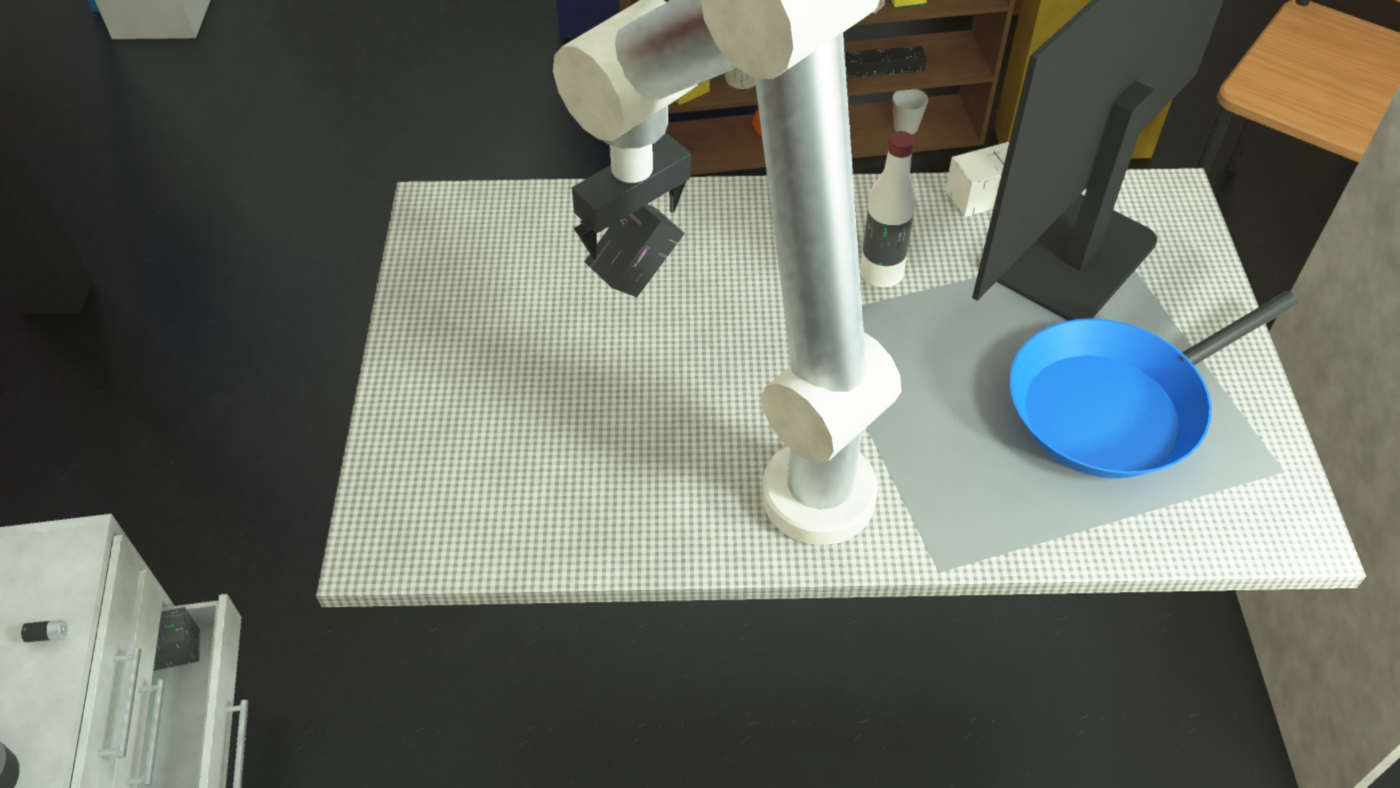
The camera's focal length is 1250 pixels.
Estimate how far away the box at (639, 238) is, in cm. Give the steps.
True span ≈ 10.1 cm
Edge pixels: (607, 283), (660, 212)
Span in pixels = √((660 - 607)² + (283 - 212)²) = 89 px
Depth = focal length · true span / span in pixels = 1250 · 10.1 / 89 = 141.9 cm
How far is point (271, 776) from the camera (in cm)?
209.0
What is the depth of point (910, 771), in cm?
208.8
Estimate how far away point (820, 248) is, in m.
1.14
